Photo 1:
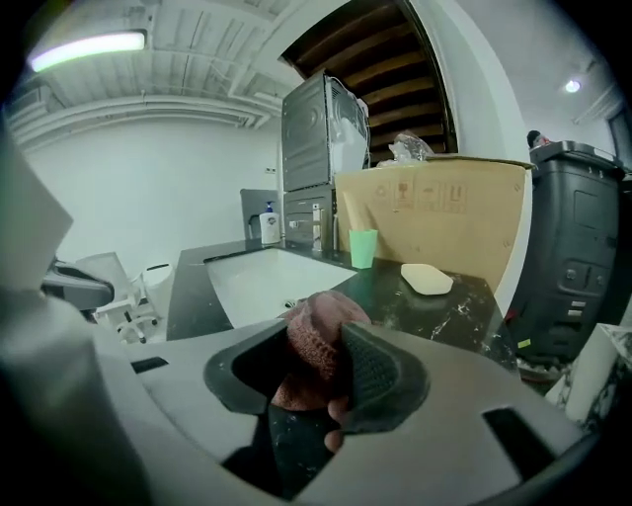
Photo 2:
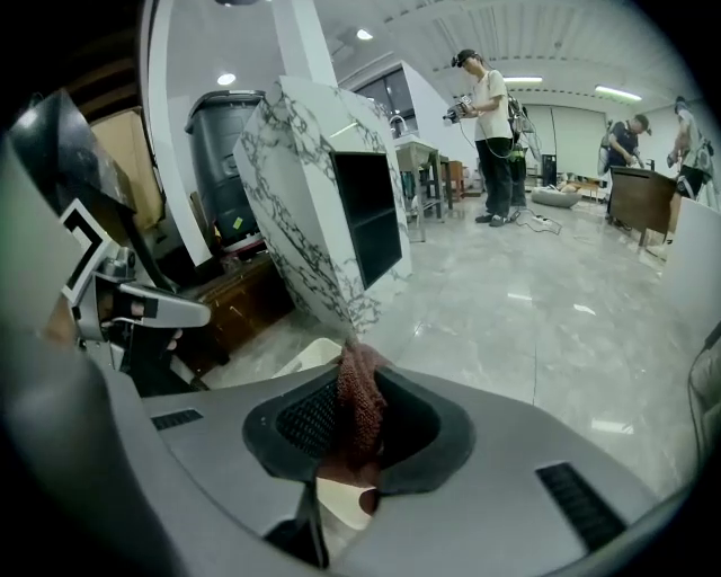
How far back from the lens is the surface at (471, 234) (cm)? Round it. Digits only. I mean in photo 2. 126
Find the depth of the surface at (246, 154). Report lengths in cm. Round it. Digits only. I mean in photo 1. 210
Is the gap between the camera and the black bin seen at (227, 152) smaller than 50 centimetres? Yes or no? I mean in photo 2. No.
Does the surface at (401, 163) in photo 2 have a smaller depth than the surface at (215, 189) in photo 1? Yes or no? Yes.
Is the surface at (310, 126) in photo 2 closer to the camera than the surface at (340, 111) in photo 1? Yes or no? Yes.
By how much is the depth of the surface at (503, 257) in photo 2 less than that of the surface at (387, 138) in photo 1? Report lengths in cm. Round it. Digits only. 68
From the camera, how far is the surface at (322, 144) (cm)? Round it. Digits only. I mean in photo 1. 80
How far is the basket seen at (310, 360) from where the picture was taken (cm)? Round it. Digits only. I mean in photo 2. 44
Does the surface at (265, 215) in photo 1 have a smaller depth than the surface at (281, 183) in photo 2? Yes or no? No.
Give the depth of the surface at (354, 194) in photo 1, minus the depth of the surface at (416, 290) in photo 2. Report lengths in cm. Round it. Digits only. -38
